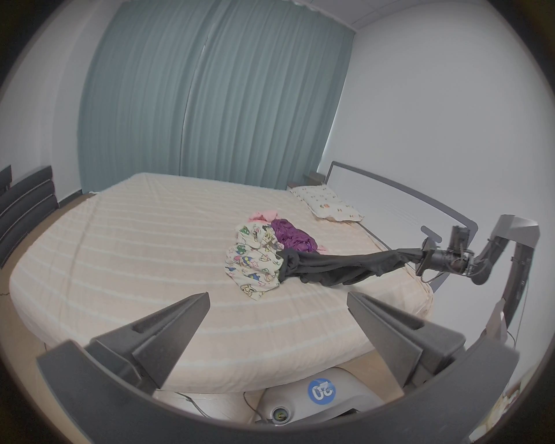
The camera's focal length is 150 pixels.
Operator: what depth is the surface at (333, 147) at
Robot: around 161.8 centimetres
Operator: How far back from the lens is the surface at (310, 293)?
Robot: around 47.6 centimetres
Operator: Which is closer to where the photo was taken from, the surface at (348, 244) or the surface at (164, 253)?
Robot: the surface at (164, 253)
Operator: Less than 120 centimetres between the lens and the surface at (173, 217)? Yes or no?
Robot: yes
Operator: Give an estimate of the distance between the surface at (312, 100) and the surface at (271, 159).
Robot: around 87.9 centimetres
Operator: Checking: how far is the surface at (348, 244) from the surface at (310, 293)?
Robot: around 50.6 centimetres
Operator: Camera distance of the surface at (312, 100)?
Robot: around 146.3 centimetres
Operator: What's the distance from my viewpoint to the surface at (271, 159)?
Robot: around 173.7 centimetres
